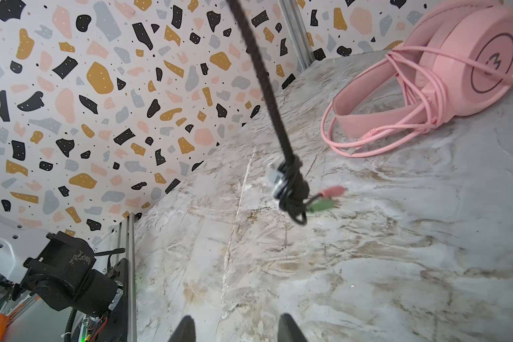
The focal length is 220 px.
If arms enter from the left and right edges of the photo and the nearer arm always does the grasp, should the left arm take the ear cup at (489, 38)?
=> no
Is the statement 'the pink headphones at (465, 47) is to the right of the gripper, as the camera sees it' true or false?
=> true
